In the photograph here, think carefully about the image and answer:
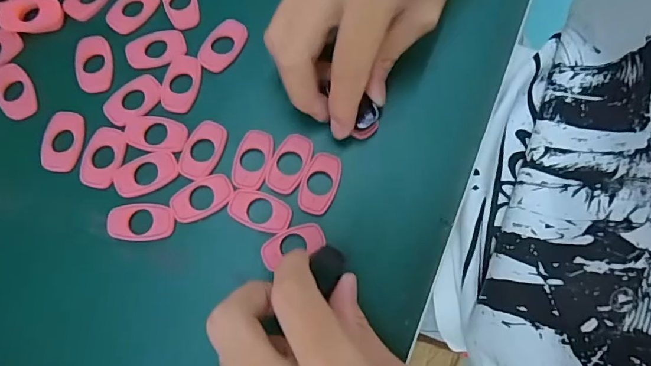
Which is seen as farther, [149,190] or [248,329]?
[149,190]

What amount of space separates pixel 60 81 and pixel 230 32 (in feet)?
0.32

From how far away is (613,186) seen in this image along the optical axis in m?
0.30

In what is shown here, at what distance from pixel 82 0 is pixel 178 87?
0.266ft

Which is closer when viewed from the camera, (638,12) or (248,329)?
(248,329)

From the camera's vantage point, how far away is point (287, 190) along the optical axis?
0.722 ft

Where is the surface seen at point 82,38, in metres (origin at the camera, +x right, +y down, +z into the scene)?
(-0.136, -0.081, 0.238)

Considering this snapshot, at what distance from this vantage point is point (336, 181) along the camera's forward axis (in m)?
0.22

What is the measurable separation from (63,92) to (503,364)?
1.080 feet

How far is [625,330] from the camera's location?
10.03 inches

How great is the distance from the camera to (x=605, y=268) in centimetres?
28.2

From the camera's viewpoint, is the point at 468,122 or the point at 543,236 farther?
the point at 543,236

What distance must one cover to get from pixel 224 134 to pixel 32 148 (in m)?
0.10

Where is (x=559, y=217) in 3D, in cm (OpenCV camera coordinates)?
(17.7, 2.6, 32.1)

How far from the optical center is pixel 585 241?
30.0 centimetres

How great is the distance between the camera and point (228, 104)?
9.19 inches

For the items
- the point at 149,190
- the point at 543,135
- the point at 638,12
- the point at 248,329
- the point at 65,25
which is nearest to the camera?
the point at 248,329

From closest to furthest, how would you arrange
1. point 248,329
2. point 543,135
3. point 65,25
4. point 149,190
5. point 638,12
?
point 248,329 → point 149,190 → point 65,25 → point 638,12 → point 543,135

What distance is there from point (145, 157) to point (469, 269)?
261mm

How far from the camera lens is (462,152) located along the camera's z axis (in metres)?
0.23

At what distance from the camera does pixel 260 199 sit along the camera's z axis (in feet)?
0.71

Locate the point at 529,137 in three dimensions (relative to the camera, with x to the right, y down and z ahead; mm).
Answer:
(174, -39, 364)

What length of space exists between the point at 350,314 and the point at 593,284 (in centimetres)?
19.8
